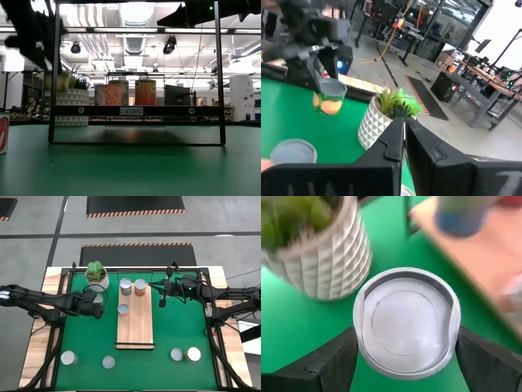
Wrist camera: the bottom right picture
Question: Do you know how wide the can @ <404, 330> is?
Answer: About 2.3 in.

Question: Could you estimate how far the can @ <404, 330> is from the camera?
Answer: About 4.1 in.

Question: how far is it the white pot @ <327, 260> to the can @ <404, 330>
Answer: About 5.5 in.

